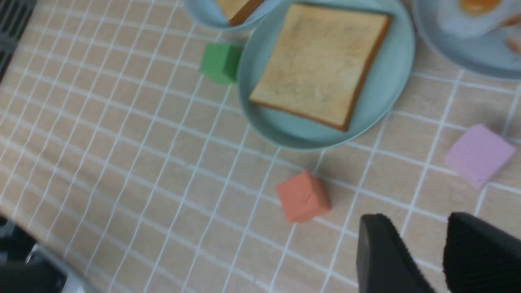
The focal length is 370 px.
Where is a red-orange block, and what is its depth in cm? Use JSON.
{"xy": [303, 196], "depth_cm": 33.6}
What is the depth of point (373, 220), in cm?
10.2
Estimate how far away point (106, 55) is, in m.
0.568
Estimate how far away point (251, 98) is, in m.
0.407
